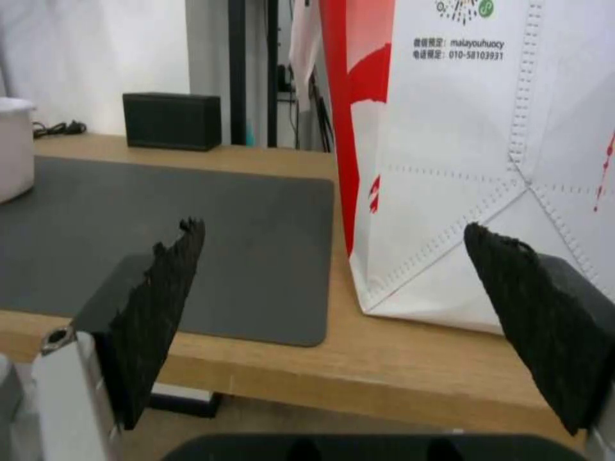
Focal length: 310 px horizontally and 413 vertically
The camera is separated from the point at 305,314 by 291 millimeters.
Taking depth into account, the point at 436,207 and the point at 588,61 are 112 millimeters apart.
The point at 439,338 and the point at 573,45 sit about 183 millimeters from each other.
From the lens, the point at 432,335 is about 272 millimeters away.
